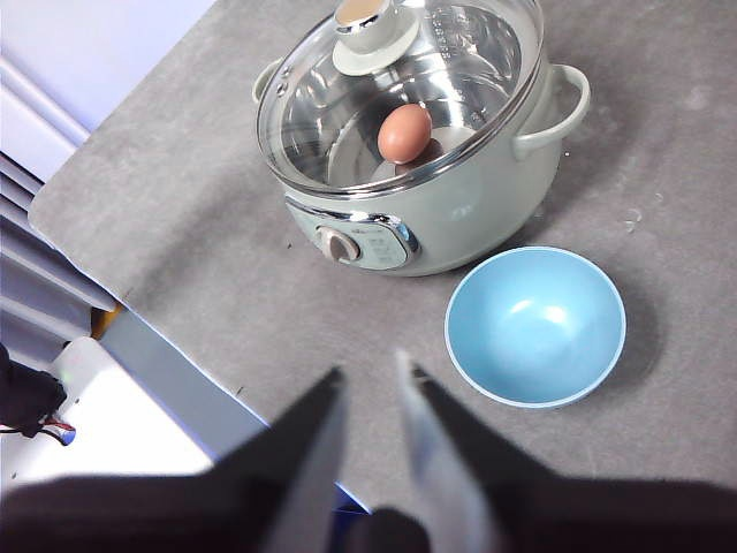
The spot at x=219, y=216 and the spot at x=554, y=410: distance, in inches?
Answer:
About 16.8 inches
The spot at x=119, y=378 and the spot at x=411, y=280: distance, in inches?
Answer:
About 13.2 inches
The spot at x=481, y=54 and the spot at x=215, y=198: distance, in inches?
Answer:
About 13.9 inches
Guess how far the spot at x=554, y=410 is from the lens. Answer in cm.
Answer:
About 37.7 centimeters
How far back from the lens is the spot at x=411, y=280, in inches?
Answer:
About 18.7 inches
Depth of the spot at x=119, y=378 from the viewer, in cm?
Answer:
About 55.9 centimeters
